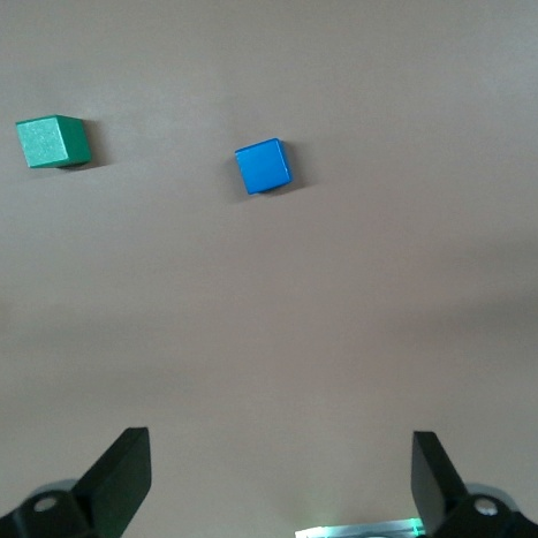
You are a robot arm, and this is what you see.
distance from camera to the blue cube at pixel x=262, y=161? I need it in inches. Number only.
19
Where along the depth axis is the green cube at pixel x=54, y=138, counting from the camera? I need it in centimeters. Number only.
48
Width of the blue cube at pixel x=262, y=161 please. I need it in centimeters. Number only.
5
